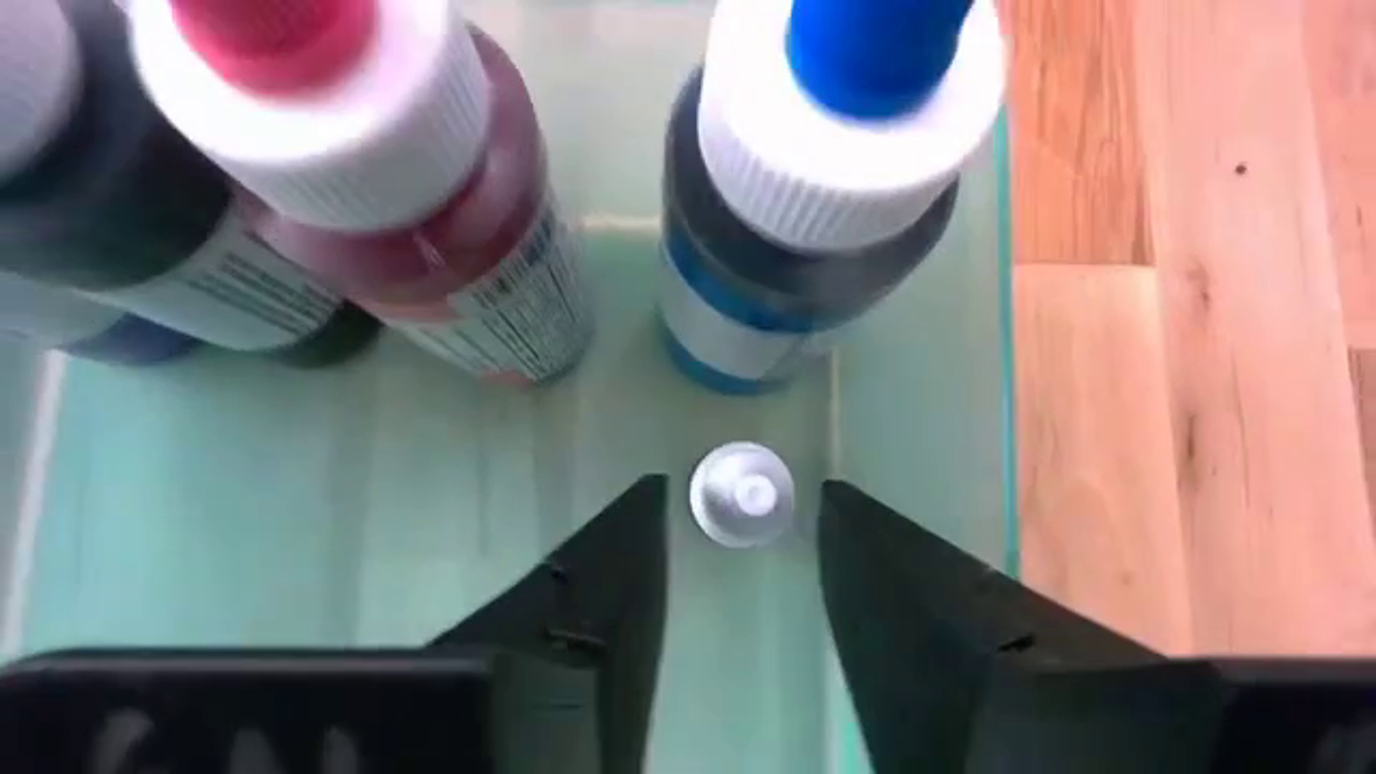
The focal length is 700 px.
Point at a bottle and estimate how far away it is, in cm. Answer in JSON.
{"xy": [383, 147], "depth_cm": 5.9}
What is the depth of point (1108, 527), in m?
0.152
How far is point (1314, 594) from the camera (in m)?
0.151
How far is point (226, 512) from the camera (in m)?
0.145
